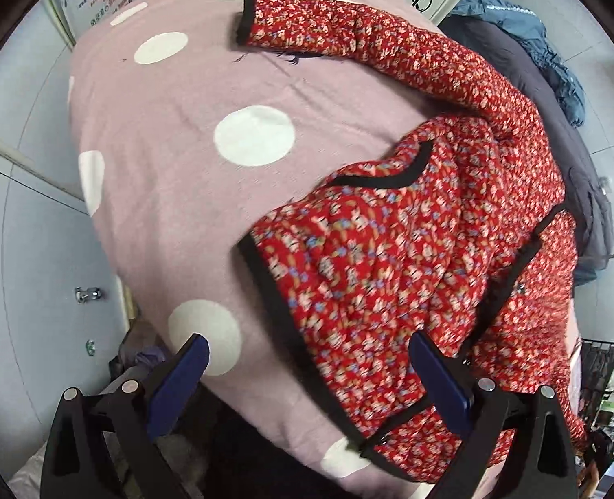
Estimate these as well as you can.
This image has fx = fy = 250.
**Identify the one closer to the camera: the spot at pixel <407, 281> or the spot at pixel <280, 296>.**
The nearer one is the spot at pixel <280, 296>.

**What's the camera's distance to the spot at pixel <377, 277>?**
Around 7.4 inches.

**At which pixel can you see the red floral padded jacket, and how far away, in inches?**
<412, 252>, 8.4 inches

